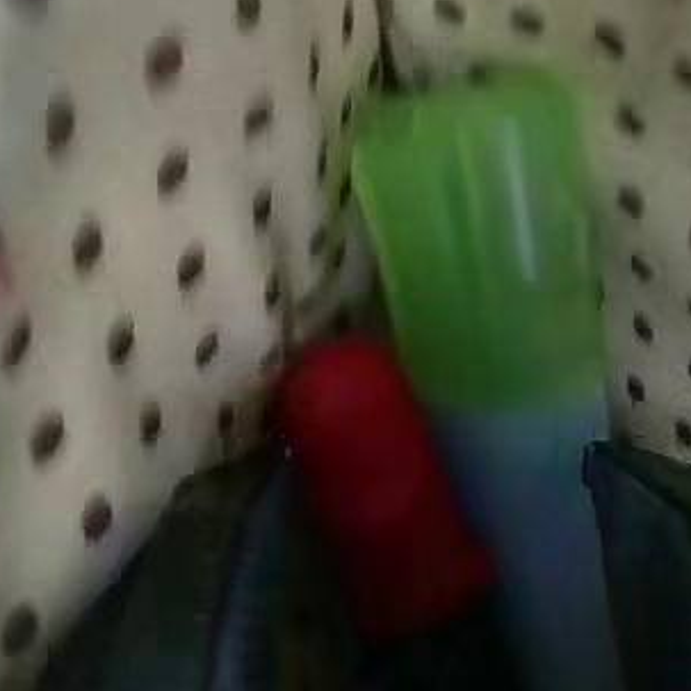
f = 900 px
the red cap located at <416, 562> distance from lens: 0.099 meters
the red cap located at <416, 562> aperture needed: 0.014 meters
